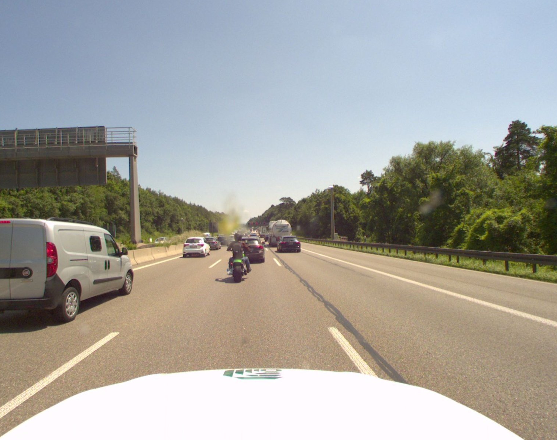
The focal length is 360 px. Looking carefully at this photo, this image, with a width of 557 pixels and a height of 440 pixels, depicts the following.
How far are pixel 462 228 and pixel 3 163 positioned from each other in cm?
3613

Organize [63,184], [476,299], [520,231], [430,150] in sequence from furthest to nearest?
1. [430,150]
2. [520,231]
3. [63,184]
4. [476,299]

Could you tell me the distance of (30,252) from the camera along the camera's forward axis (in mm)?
5314

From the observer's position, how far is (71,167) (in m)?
23.6

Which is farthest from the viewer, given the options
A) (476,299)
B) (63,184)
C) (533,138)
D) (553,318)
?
(533,138)

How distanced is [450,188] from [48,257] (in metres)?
38.6

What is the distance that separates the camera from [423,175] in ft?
147

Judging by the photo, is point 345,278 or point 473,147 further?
point 473,147

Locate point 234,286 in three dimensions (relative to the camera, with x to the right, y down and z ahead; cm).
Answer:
(-136, 198, 1054)

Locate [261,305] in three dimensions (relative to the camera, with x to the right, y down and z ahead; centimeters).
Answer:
(-41, 184, 777)

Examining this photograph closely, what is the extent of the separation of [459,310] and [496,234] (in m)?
23.0

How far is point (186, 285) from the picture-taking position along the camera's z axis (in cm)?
1098

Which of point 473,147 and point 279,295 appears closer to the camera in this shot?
point 279,295

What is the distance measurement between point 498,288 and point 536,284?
1.60 m

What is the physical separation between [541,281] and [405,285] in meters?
4.36

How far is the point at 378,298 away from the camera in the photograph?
856cm

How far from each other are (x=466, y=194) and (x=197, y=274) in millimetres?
31769

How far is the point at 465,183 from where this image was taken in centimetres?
3775

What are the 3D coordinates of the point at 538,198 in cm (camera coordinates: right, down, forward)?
(1673, -133, 2499)

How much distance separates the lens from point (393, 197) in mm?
52313

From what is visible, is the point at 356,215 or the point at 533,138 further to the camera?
the point at 356,215

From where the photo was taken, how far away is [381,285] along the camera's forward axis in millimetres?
10619

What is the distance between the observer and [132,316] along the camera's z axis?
664 centimetres
